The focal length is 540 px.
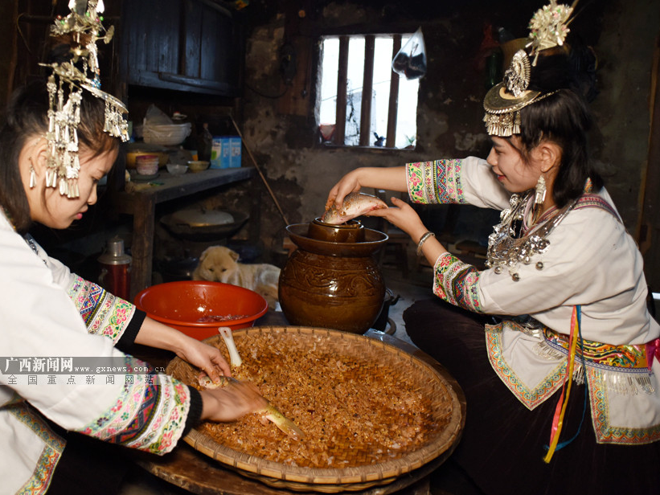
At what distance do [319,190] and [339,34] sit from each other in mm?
1572

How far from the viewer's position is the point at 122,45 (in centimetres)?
336

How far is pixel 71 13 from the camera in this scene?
121cm

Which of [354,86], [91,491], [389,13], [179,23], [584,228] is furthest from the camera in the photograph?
[354,86]

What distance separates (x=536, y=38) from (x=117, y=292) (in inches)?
110

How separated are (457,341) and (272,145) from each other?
4.09 metres

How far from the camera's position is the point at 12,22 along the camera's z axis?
327 cm

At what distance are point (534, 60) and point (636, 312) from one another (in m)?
0.84

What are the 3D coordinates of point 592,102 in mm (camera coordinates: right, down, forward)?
(2313, -1281, 4794)

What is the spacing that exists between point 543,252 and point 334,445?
883 mm

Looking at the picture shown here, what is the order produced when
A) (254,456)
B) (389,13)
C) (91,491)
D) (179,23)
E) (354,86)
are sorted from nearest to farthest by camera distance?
(254,456), (91,491), (179,23), (389,13), (354,86)

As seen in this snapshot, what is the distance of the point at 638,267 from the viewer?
67.8 inches

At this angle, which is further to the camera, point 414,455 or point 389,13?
point 389,13

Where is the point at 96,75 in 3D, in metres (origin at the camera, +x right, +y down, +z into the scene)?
(-0.55, -0.40, 1.25)

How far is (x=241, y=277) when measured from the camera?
408 centimetres

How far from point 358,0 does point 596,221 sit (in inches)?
168

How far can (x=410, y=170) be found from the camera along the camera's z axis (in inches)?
93.3

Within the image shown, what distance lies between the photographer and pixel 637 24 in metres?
4.62

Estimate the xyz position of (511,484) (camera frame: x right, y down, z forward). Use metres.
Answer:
(0.59, 0.77, 1.76)

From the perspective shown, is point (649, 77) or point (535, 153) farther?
point (649, 77)

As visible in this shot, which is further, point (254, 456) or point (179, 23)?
point (179, 23)

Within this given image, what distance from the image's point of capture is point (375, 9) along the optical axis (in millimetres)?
5168

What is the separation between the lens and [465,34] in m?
4.96
